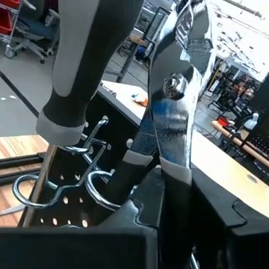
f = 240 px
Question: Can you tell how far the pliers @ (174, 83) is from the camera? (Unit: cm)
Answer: 9.3

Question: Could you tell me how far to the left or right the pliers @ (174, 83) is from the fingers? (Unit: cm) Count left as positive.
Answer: 0.2

